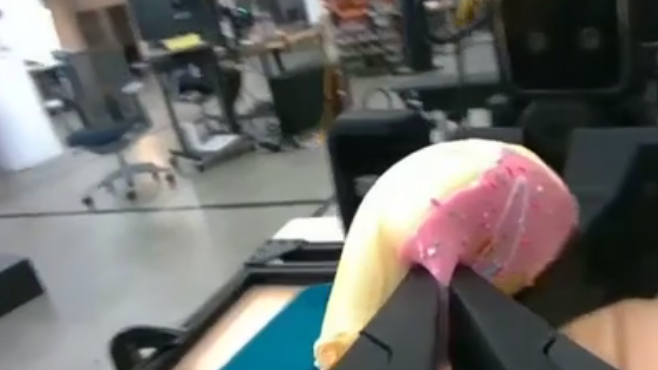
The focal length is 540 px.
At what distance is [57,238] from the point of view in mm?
3799

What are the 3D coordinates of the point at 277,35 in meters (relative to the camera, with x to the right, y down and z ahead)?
(-0.444, -1.345, 4.957)

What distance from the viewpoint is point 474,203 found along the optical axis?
0.105 metres

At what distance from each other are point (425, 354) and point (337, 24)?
5650mm

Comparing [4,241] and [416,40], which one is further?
[4,241]

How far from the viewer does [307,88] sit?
180.38 inches

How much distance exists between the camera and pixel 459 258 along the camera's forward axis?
4.03 inches

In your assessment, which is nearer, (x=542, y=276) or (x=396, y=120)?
(x=542, y=276)

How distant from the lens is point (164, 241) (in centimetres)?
328.6

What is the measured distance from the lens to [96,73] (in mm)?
4195

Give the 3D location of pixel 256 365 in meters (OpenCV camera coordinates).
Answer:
(-0.056, 0.144, 0.435)

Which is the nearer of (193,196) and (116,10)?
(193,196)

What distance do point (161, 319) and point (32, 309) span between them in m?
0.838

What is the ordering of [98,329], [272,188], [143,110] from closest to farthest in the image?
[98,329] < [272,188] < [143,110]

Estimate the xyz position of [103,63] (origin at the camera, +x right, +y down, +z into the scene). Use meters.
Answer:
(-1.645, -0.893, 4.198)

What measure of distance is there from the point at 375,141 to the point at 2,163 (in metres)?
6.361

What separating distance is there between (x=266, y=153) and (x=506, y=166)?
14.793 ft

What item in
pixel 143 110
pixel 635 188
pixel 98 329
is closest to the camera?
pixel 635 188

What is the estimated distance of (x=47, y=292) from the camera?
2999mm

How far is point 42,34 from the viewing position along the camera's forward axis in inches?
223.66

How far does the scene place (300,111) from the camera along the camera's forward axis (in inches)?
180.51

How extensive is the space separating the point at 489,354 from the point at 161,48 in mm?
4516

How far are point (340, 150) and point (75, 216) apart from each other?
4.343 m
